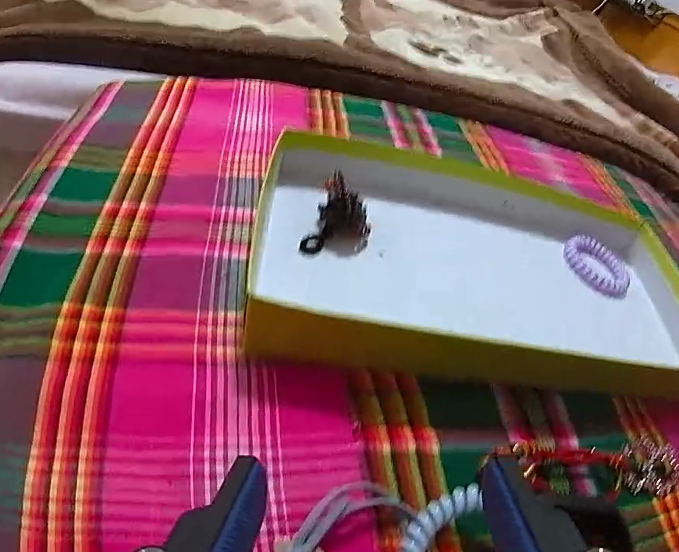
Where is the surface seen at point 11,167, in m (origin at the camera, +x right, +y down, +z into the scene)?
(-0.368, -0.134, 0.440)

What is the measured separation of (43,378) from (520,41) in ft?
5.09

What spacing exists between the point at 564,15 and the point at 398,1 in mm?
706

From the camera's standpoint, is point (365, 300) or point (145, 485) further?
point (365, 300)

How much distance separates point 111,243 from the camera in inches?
8.81

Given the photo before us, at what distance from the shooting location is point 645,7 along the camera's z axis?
4.661 feet

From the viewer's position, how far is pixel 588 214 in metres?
0.32

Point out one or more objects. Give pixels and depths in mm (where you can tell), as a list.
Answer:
- purple spiral hair tie [597,265]
- brown blanket [301,7]
- shallow yellow-green tray [457,343]: 184 mm

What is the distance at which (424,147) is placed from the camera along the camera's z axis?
376mm

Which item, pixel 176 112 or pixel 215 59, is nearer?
pixel 176 112

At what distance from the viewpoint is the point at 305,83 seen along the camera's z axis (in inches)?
20.38

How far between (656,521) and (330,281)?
20.1cm

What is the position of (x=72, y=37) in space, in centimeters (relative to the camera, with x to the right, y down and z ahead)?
(-31.8, -29.5, 45.9)

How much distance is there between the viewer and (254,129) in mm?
337

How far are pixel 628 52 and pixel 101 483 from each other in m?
2.14

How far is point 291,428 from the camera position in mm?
173

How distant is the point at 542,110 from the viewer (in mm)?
582

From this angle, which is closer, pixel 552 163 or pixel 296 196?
pixel 296 196
